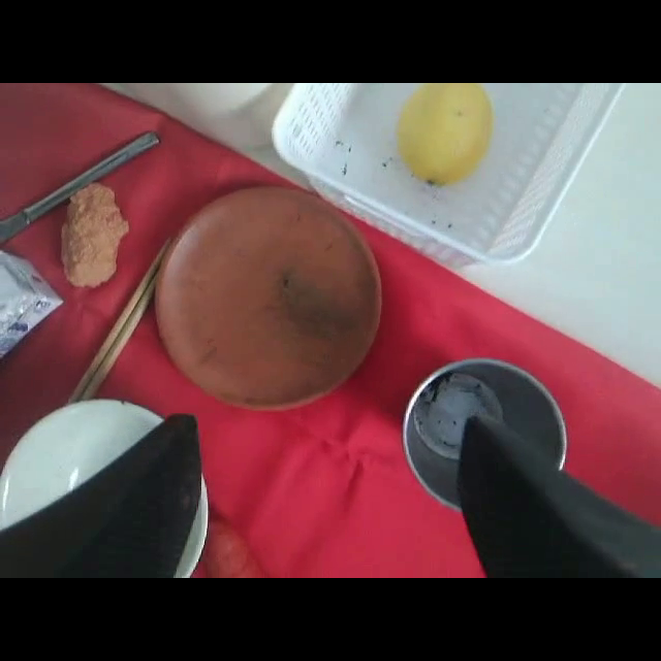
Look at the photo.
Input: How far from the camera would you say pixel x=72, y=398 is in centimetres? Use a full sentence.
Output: The estimated depth of pixel x=72, y=398 from the camera is 35.4 cm.
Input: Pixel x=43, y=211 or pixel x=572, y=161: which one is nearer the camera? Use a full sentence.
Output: Between pixel x=43, y=211 and pixel x=572, y=161, the one that comes first in depth is pixel x=572, y=161.
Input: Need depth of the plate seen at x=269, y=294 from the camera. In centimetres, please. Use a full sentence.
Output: Seen from the camera, the plate seen at x=269, y=294 lies at a depth of 34.1 cm.
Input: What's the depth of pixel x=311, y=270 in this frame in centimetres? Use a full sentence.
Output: The distance from the camera to pixel x=311, y=270 is 33.8 cm.
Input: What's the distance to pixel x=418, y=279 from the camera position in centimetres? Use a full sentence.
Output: Relative to the camera, pixel x=418, y=279 sits at a depth of 33.1 cm.
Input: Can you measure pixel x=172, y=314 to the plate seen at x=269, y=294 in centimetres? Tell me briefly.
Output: Straight-line distance, pixel x=172, y=314 to the plate seen at x=269, y=294: 6.5 cm.
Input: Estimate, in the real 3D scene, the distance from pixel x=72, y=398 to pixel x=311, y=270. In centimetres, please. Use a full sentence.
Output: The vector from pixel x=72, y=398 to pixel x=311, y=270 has a length of 18.7 cm.
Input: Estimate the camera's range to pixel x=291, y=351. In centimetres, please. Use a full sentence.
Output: Pixel x=291, y=351 lies at roughly 33.5 cm from the camera.
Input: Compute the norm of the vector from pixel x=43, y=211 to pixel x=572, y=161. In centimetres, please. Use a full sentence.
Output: distance from pixel x=43, y=211 to pixel x=572, y=161 is roughly 34.6 cm
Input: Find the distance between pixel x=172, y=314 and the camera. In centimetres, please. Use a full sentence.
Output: The estimated depth of pixel x=172, y=314 from the camera is 34.0 cm.
